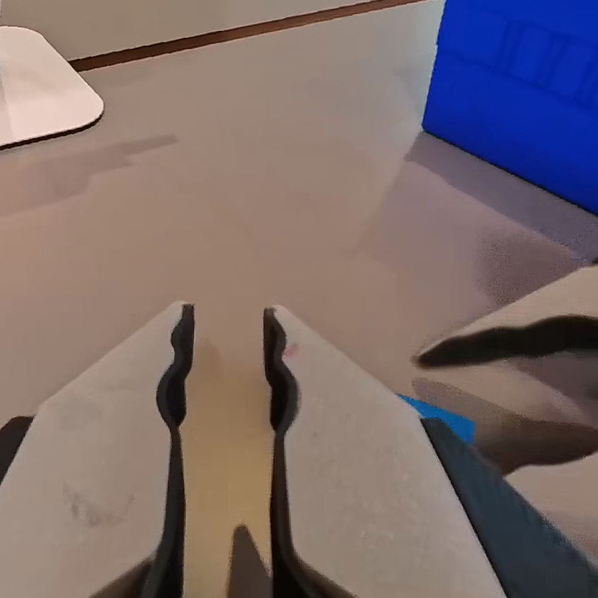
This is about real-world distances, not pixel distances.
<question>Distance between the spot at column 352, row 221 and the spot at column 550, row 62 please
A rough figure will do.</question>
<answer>roughly 13 cm</answer>
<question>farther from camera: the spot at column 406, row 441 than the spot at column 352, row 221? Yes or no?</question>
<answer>no</answer>
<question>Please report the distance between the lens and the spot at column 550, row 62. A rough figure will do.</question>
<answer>roughly 32 cm</answer>
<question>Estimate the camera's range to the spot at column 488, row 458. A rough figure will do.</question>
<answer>roughly 21 cm</answer>
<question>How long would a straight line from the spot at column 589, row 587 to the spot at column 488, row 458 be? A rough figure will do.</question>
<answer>roughly 15 cm</answer>
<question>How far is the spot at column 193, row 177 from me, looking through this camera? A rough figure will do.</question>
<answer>roughly 32 cm</answer>
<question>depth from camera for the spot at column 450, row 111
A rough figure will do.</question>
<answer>roughly 37 cm</answer>
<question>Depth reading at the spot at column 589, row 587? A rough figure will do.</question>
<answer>roughly 7 cm</answer>
